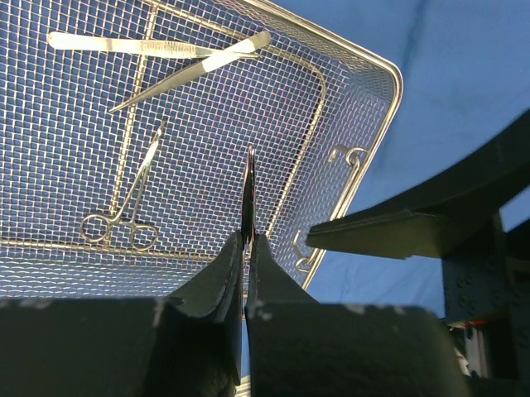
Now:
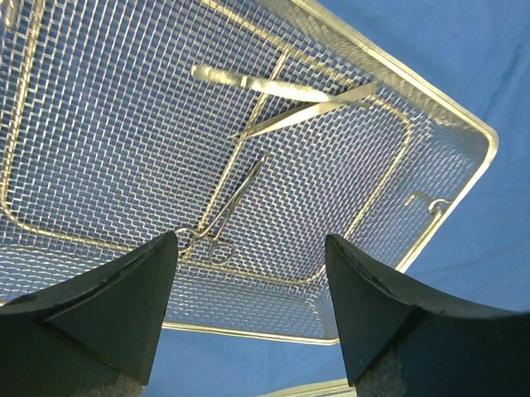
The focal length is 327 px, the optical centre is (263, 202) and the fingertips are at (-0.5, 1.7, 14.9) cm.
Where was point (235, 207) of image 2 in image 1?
[145, 186]
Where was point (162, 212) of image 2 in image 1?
[64, 200]
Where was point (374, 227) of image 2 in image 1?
[307, 190]
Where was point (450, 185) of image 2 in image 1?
[368, 133]
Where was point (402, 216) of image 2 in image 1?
[328, 174]
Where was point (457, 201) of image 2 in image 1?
[375, 148]
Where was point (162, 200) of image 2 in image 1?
[60, 187]
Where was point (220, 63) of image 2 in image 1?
[80, 28]
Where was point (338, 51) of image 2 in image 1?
[212, 1]
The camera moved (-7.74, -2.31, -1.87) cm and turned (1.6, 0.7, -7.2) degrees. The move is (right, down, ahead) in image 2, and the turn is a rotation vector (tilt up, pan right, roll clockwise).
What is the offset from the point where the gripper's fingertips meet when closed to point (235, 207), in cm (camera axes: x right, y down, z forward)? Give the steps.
In image 1: (145, 186)
Lens distortion: small
With the camera's turn undone = (145, 186) rotated by (-1.6, -0.7, 7.2) degrees = (143, 180)
Shift in x = 143 − 235 = -92 px
Pixels from centre = 143 − 263 = -120 px
Depth = (focal length × move right − pixels from centre × move ahead) / shift = (327 × (-7.74) − (-120) × (-1.87)) / (-92) = (-2530.98 − 224.4) / (-92) = -2755.38 / (-92) = 29.9 cm
Right of the camera = (x − centre x) × depth / focal length = (235 − 263) × 29.9 / 327 = -2.6 cm
Down from the camera = (y − centre y) × depth / focal length = (207 − 202) × 29.9 / 327 = 0.5 cm
Offset = (right, down, depth) − fingertips = (-2.6, 0.5, 29.9) − (-0.5, 1.7, 14.9) = (-2.1, -1.2, 15.0) cm
Between the fingers? no
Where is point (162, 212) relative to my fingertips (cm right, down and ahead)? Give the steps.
In image 1: (64, 200)
Lens distortion: small
With the camera's turn undone = (64, 200) rotated by (-1.6, -0.7, 7.2) degrees = (60, 184)
Shift in x = 60 − 162 = -102 px
Pixels from centre = 60 − 263 = -203 px
Depth = (focal length × move right − pixels from centre × move ahead) / shift = (327 × (-7.74) − (-203) × (-1.87)) / (-102) = (-2530.98 − 379.61) / (-102) = -2910.59 / (-102) = 28.5 cm
Right of the camera = (x − centre x) × depth / focal length = (162 − 263) × 28.5 / 327 = -8.8 cm
Down from the camera = (y − centre y) × depth / focal length = (212 − 202) × 28.5 / 327 = 0.9 cm
Offset = (right, down, depth) − fingertips = (-8.8, 0.9, 28.5) − (-0.5, 1.7, 14.9) = (-8.3, -0.8, 13.6) cm
Between the fingers? no
